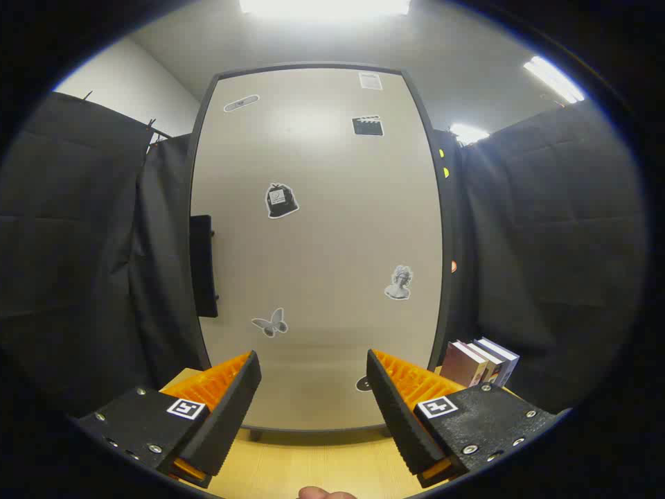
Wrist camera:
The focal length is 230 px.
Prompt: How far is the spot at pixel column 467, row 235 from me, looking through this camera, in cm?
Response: around 97.6 cm

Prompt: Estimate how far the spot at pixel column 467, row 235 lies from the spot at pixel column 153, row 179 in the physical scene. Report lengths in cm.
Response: around 161.8 cm

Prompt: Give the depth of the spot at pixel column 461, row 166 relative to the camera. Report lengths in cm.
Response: around 102.2 cm

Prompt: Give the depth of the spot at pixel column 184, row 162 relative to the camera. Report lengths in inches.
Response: around 36.6 in

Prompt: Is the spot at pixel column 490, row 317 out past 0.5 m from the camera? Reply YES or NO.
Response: YES

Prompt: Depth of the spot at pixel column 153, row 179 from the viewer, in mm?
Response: around 844 mm

